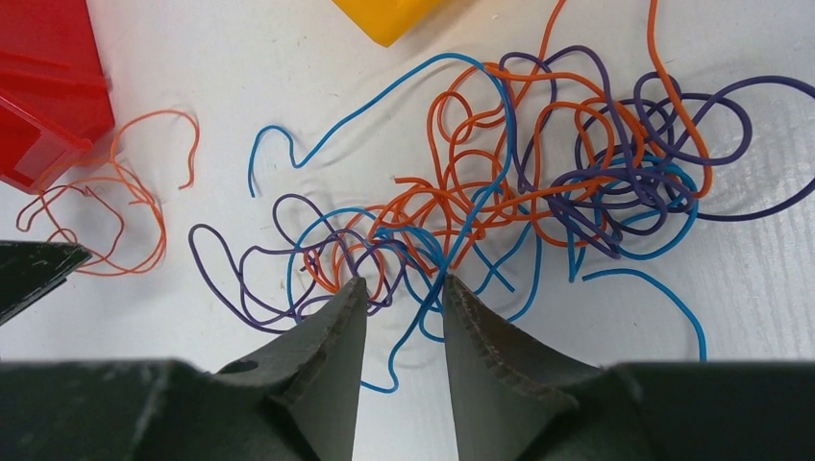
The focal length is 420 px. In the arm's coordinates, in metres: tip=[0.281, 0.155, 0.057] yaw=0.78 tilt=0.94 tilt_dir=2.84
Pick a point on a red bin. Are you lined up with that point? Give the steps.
Red bin: pixel (55, 103)
Going straight down, the gripper lands at: (457, 266)
Offset right in the image ~ -0.299 m
Offset up in the image ~ 0.100 m
Image right, in the arm's axes = (cos(yaw), sin(yaw)) = (cos(0.78), sin(0.78)) = (0.711, 0.703)
Image up, in the arm's axes = (-sin(yaw), cos(yaw)) = (-0.703, 0.711)
Move = offset right * image right + offset up * image up = -0.299 * (0.711, 0.703) + 0.100 * (-0.703, 0.711) = (-0.283, -0.139) m
New position = tip + move = (0.281, 0.155) + (-0.283, -0.139) = (-0.002, 0.016) m
Distance to move = sqrt((-0.283)**2 + (-0.139)**2) = 0.315 m
Lined up (within 0.02 m)? 0.315 >= 0.02, so no
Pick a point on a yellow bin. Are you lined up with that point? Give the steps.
Yellow bin: pixel (388, 23)
Going straight down, the gripper lands at: (457, 266)
Offset right in the image ~ -0.014 m
Offset up in the image ~ 0.097 m
Image right, in the arm's axes = (cos(yaw), sin(yaw)) = (cos(0.78), sin(0.78)) = (0.711, 0.703)
Image up, in the arm's axes = (-sin(yaw), cos(yaw)) = (-0.703, 0.711)
Move = offset right * image right + offset up * image up = -0.014 * (0.711, 0.703) + 0.097 * (-0.703, 0.711) = (-0.078, 0.059) m
New position = tip + move = (0.281, 0.155) + (-0.078, 0.059) = (0.203, 0.214) m
Distance to move = sqrt((-0.078)**2 + 0.059**2) = 0.098 m
Lined up (within 0.02 m)? 0.098 >= 0.02, so no
